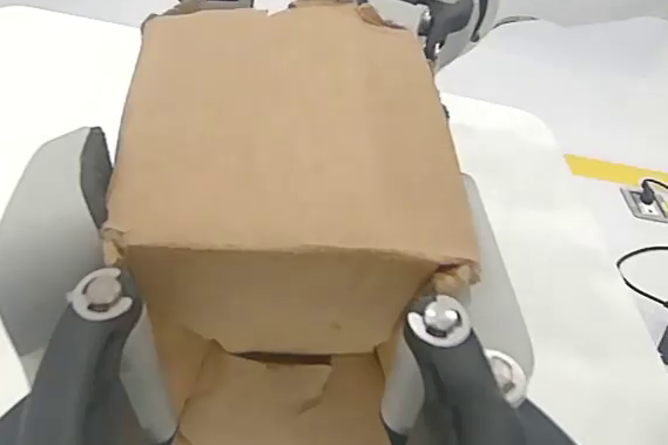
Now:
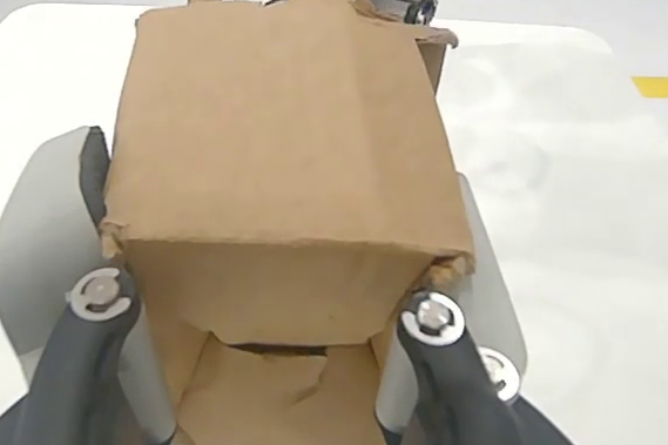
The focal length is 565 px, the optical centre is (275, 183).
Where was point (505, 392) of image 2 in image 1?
on the gripper
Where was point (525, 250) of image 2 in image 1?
hidden
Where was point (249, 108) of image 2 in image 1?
moved
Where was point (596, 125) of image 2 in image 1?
[537, 203]
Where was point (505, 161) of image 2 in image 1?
hidden
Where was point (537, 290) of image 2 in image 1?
hidden
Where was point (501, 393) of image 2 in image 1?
on the gripper
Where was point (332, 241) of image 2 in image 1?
moved
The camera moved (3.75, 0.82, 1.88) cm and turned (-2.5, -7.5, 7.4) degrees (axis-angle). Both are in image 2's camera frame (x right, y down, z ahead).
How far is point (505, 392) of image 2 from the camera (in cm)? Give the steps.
In image 1: it moves with the camera, so can't triangulate
Depth ≈ 8.3 cm
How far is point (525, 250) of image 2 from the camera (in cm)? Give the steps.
In image 1: hidden, so can't triangulate
Depth ≈ 34.0 cm
